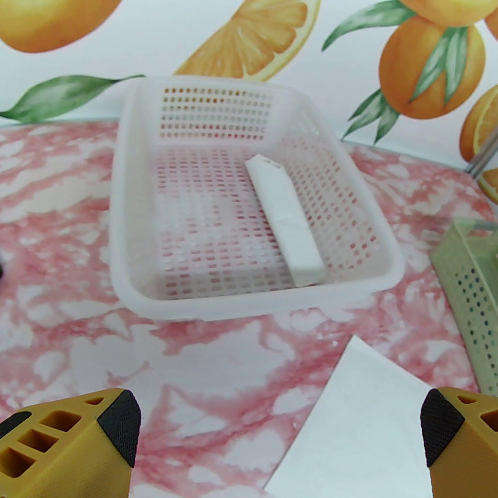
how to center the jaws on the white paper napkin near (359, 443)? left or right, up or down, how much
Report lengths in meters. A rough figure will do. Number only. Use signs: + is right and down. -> (0.09, 0.22)
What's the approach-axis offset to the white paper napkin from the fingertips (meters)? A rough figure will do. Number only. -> 0.10
